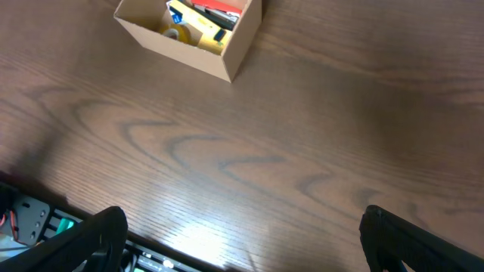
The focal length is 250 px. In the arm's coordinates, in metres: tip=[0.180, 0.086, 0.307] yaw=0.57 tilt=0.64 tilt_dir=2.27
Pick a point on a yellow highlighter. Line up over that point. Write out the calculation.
Yellow highlighter: pixel (215, 37)
Spot straight below the gripper: (259, 194)
Gap right in the picture: about -0.073 m
Gap up in the picture: about 0.269 m
Picture right, in the arm's axes = (cos(yaw), sin(yaw)) = (cos(0.57), sin(0.57)) = (0.842, 0.540)
Picture up, in the arm's axes = (-sin(yaw), cos(yaw)) = (-0.540, 0.842)
Move = gap right * picture right + gap up * picture up = -0.073 * (0.842, 0.540) + 0.269 * (-0.540, 0.842) = (-0.207, 0.187) m
New position = tip + move = (0.180, 0.086) + (-0.207, 0.187) = (-0.027, 0.273) m
Length of the move = sqrt((-0.207)^2 + 0.187^2) = 0.279 m
Lined up before moving (within 0.02 m)? 0.279 >= 0.02, so no
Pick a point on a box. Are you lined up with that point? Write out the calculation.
Box: pixel (144, 15)
Spot straight below the gripper: (259, 194)
Gap right in the picture: about -0.195 m
Gap up in the picture: about 0.302 m
Picture right, in the arm's axes = (cos(yaw), sin(yaw)) = (cos(0.57), sin(0.57)) = (0.842, 0.540)
Picture up, in the arm's axes = (-sin(yaw), cos(yaw)) = (-0.540, 0.842)
Move = gap right * picture right + gap up * picture up = -0.195 * (0.842, 0.540) + 0.302 * (-0.540, 0.842) = (-0.327, 0.149) m
New position = tip + move = (0.180, 0.086) + (-0.327, 0.149) = (-0.147, 0.235) m
Length of the move = sqrt((-0.327)^2 + 0.149^2) = 0.359 m
Lined up (within 0.02 m)? 0.359 >= 0.02, so no
